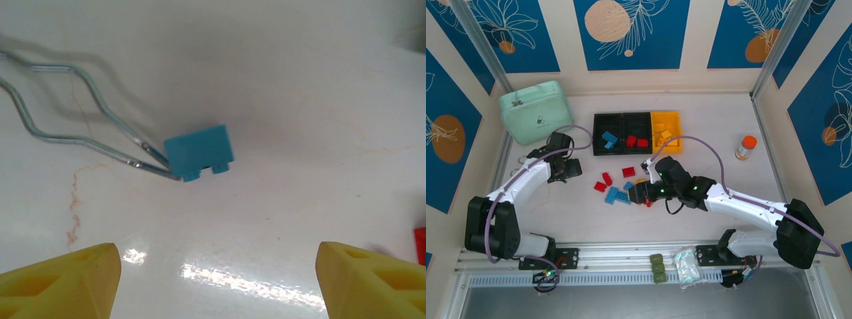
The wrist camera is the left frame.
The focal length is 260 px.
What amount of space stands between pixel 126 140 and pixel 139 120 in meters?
0.014

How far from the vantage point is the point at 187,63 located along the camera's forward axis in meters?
0.155

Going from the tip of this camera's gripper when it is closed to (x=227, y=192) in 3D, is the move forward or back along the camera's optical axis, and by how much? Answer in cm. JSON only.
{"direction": "forward", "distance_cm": 6.9}

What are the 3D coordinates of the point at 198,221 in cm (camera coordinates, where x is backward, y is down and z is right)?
(-16.4, 3.9, -1.0)

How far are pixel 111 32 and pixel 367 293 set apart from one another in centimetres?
17.0

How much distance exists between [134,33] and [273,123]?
0.322 feet

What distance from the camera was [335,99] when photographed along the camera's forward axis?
0.158 meters

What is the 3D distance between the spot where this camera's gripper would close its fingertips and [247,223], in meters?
0.074

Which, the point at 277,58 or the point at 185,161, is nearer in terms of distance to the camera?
the point at 185,161

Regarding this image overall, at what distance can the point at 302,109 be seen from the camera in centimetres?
15.9

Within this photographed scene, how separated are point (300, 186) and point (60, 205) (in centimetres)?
15.0

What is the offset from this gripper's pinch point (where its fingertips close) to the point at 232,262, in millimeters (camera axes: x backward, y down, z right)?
(-73, 31, 11)

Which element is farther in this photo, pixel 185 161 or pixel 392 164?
pixel 392 164

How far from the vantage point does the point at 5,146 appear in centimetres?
15.8

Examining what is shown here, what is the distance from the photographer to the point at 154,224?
0.164 metres

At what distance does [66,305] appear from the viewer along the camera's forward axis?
6.4cm

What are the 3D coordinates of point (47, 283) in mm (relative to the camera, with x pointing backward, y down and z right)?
(-72, 34, -46)

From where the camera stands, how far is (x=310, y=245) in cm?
16.6

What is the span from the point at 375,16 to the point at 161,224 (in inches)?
7.10

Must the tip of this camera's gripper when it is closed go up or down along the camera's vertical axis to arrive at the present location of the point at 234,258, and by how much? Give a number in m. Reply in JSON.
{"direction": "down", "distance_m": 0.028}

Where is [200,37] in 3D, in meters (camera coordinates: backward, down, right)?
(-0.154, -0.072, -0.008)

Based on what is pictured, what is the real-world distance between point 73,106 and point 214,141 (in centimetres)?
9.2

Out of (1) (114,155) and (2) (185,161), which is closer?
(2) (185,161)

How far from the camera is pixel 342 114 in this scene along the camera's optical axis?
15.9 cm

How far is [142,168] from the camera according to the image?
0.524 ft
